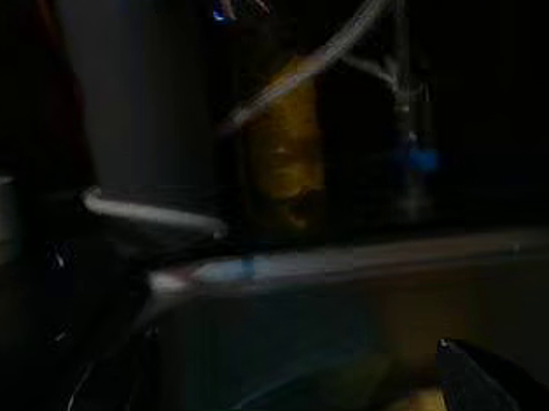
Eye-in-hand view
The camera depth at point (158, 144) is 621 mm.
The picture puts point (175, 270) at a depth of 654 mm.
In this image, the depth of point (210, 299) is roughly 627 mm.
